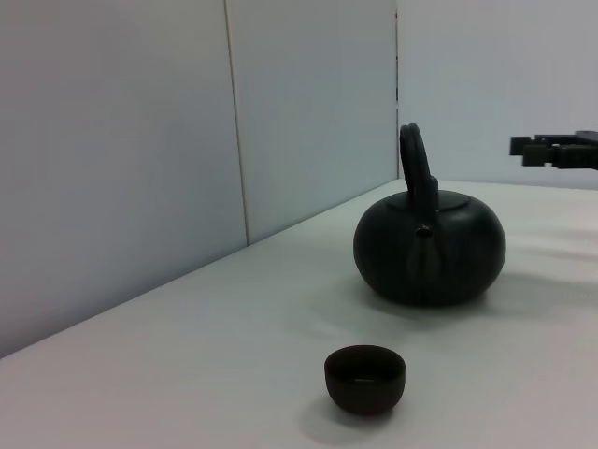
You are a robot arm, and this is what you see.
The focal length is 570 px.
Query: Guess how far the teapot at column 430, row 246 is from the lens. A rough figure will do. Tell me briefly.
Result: About 419 millimetres from the camera.
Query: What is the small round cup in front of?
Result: The dark teapot.
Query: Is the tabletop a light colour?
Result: Yes, it's white.
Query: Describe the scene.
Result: A dark, rounded teapot with an upright handle stands on a white surface, with a small dark cup in front of it. Pale panels form a wall behind them. Part of a dark object juts in from the right edge.
